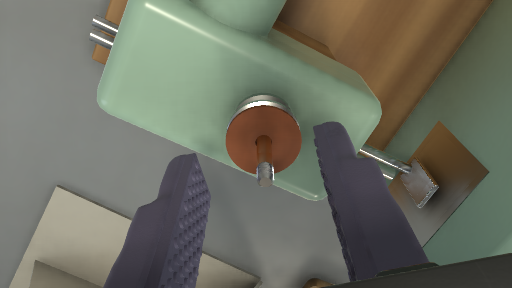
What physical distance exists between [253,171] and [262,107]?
0.096 ft

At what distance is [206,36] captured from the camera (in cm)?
17.0

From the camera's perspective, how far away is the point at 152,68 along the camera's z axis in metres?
0.176

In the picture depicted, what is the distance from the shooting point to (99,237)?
35.2cm

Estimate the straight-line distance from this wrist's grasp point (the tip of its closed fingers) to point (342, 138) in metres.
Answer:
0.035

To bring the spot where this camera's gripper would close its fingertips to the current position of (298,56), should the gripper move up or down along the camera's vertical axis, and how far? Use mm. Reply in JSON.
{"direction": "up", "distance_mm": 46}

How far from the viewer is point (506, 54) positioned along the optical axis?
0.722 ft

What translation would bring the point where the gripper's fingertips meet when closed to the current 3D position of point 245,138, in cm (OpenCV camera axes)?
(-0.6, -0.9, 1.7)

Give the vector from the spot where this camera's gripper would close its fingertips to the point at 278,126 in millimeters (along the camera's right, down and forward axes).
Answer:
(8, -14, 15)

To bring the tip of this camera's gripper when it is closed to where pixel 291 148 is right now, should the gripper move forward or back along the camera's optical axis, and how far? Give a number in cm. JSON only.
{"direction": "forward", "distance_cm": 1.9}

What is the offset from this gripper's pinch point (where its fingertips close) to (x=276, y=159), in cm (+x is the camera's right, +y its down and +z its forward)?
(0.7, 0.0, 2.1)

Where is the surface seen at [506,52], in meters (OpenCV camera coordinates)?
(0.133, -0.048, 0.221)

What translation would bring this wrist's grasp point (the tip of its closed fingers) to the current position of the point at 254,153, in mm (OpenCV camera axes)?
(-2, -3, 19)

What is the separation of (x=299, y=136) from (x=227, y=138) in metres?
0.029

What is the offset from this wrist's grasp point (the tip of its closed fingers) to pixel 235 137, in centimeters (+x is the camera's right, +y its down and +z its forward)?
(-1.0, -0.9, 1.7)

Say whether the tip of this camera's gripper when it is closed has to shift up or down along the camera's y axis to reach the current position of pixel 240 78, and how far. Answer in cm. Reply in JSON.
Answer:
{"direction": "up", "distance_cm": 3.5}

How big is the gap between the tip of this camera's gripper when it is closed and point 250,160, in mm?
22

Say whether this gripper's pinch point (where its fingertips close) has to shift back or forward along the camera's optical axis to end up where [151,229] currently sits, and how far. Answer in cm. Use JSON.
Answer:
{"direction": "back", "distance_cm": 4.1}

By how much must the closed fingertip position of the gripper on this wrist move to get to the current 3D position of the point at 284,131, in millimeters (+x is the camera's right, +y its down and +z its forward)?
(10, -12, 16)

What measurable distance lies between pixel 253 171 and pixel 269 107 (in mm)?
30
